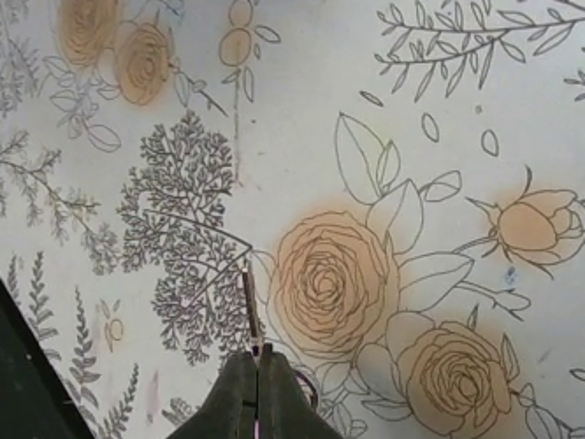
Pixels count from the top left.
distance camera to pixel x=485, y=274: 6 inches
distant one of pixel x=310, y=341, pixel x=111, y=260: pixel x=111, y=260
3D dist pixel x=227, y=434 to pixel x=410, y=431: 3 inches
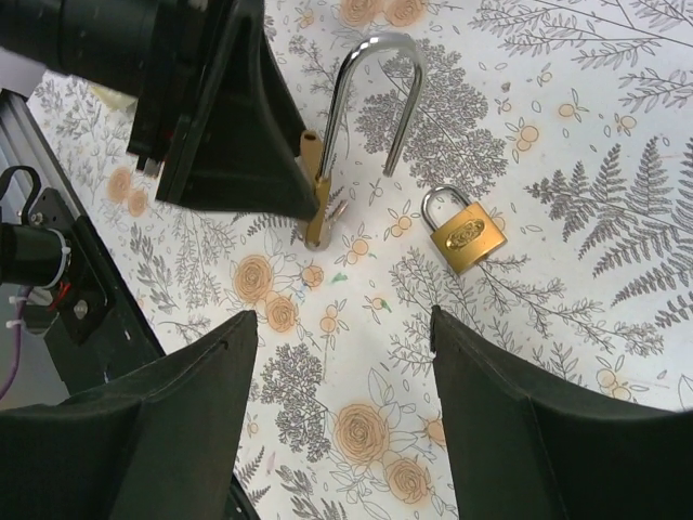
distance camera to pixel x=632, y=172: 9 inches
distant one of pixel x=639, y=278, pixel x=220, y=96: pixel x=639, y=278
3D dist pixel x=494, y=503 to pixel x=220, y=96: 7 inches
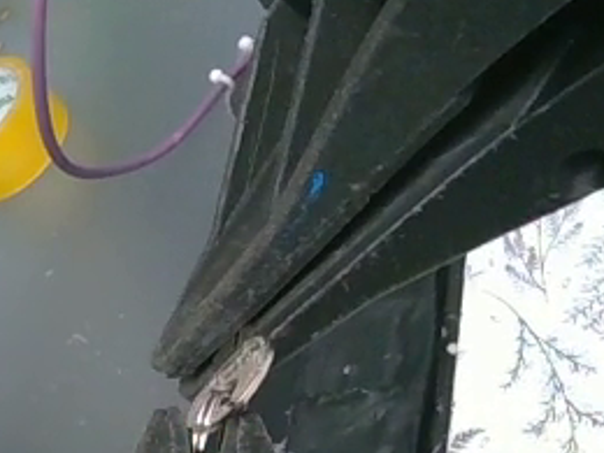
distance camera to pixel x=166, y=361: 6 inches
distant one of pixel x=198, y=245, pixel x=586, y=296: pixel x=198, y=245
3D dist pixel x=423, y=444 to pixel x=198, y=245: 7 inches
